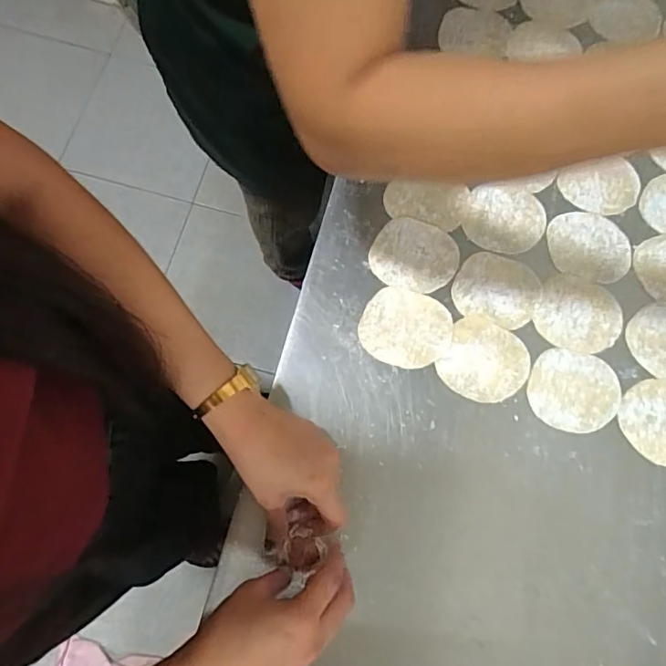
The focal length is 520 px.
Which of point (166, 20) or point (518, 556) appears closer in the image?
point (518, 556)

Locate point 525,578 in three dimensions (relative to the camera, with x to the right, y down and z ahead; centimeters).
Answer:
(16.5, 21.0, 44.0)

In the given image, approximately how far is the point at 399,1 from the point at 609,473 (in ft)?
1.37

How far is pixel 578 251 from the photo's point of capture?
523mm

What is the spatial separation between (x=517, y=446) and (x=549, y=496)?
5.0 centimetres

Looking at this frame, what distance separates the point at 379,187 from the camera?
535 mm

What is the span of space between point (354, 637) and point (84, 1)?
172.2 cm

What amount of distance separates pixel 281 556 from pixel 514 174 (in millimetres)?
335

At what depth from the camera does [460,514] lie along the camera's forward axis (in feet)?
1.48

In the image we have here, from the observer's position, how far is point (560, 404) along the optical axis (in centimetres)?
48.1

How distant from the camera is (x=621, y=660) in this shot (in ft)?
1.41

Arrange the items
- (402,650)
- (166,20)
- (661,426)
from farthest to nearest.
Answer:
(166,20) > (661,426) > (402,650)

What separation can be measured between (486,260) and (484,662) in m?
0.36

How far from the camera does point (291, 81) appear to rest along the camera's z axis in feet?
1.06

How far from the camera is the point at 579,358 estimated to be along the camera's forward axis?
49.3cm

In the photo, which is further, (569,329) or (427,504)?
(569,329)

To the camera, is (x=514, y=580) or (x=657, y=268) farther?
(x=657, y=268)

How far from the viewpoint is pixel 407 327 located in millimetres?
494

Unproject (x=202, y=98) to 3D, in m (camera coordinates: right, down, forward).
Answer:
(-0.163, -0.292, 0.640)

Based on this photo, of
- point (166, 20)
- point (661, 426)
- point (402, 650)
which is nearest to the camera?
point (402, 650)

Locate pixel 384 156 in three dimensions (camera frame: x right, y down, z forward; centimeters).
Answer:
(3.1, -10.7, 31.2)

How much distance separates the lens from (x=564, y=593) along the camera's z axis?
439mm

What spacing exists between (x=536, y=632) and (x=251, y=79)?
613mm
